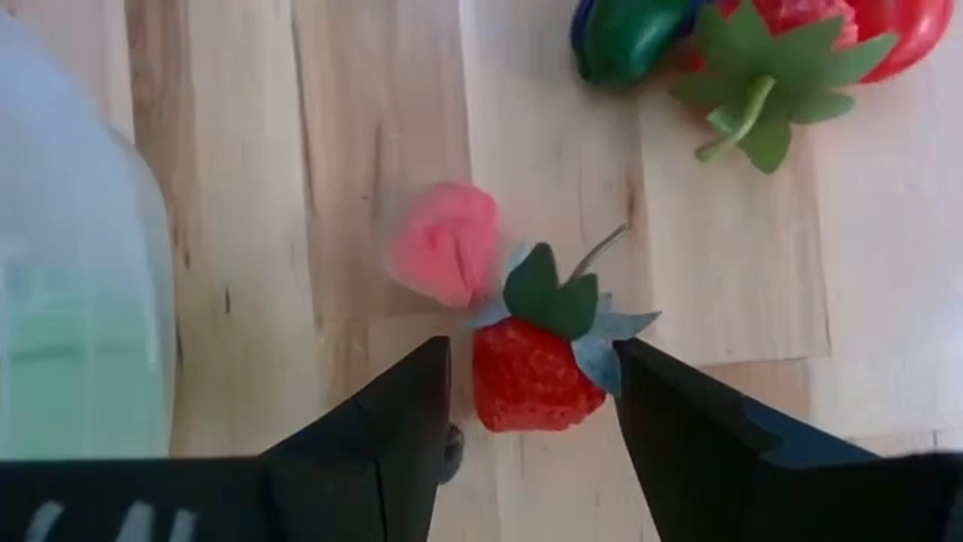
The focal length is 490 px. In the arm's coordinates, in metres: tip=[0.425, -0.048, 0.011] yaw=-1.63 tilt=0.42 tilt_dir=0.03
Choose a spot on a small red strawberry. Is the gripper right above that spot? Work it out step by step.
Small red strawberry: pixel (527, 374)
Going straight down, the gripper lands at: (536, 356)
Offset right in the picture ~ -0.003 m
Offset up in the picture ~ -0.003 m
Picture right, in the arm's axes = (cos(yaw), sin(yaw)) = (cos(-1.63), sin(-1.63)) = (-0.059, -0.998)
Picture up, in the arm's axes = (-sin(yaw), cos(yaw)) = (0.998, -0.059)
Move = offset right * picture right + offset up * picture up = -0.003 * (-0.059, -0.998) + (-0.003) * (0.998, -0.059) = (-0.003, 0.003) m
Goal = tip + move = (0.425, -0.048) + (-0.003, 0.003) = (0.422, -0.045) m
Length of the move = sqrt((-0.003)**2 + 0.003**2) = 0.004 m
Lined up (within 0.02 m)? 0.004 < 0.02, so yes
